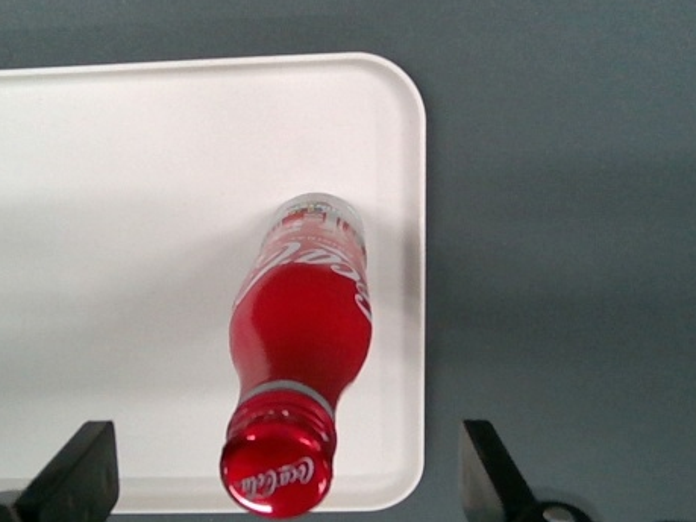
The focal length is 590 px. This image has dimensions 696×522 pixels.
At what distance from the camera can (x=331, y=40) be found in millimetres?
283

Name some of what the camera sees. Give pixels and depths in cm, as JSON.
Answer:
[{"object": "pale pink tray", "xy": [55, 248], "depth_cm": 31.3}, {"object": "coke bottle", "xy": [299, 323], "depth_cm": 18.4}]

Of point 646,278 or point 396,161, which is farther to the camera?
point 646,278

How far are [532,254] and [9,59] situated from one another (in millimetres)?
291

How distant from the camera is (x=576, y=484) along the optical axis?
0.374 metres

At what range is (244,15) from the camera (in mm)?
277

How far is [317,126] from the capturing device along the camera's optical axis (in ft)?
0.966

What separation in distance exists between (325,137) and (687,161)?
0.189m

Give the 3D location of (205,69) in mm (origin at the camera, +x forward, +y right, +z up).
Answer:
(284, -71, 96)

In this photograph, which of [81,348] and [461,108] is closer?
[461,108]

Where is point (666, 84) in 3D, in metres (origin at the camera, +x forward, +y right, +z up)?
(0.294, 0.159, 0.089)

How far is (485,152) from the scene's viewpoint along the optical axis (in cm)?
30.3

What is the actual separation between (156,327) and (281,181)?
0.366 feet

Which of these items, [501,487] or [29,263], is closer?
[501,487]

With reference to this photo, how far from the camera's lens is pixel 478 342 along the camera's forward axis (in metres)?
0.340

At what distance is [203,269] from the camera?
319 millimetres

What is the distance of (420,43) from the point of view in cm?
28.4

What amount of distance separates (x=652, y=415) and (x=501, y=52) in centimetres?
23.2
